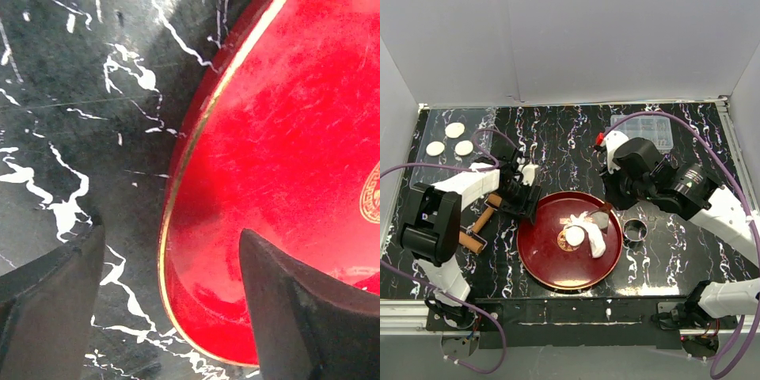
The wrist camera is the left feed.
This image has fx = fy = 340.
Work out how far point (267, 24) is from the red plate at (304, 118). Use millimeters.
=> 48 millimeters
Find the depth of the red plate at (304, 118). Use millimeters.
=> 141 millimeters
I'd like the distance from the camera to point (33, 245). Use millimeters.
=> 141 millimeters
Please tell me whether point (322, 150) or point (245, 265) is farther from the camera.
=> Point (322, 150)
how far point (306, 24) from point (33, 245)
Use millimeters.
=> 133 millimeters
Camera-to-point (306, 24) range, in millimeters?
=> 116 millimeters
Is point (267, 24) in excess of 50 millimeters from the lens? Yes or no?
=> Yes
